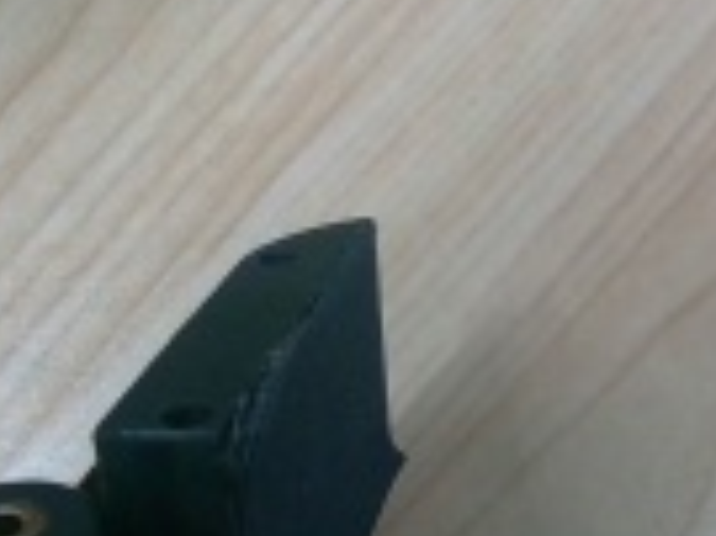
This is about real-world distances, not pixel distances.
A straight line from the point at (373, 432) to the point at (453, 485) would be 10 mm long.
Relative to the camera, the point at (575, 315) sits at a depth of 111 mm.
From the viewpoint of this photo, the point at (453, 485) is 105 mm away.
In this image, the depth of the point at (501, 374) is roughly 109 mm.
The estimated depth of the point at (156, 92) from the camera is 134 mm.
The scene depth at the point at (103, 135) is 133 mm.
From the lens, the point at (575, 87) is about 124 mm away.
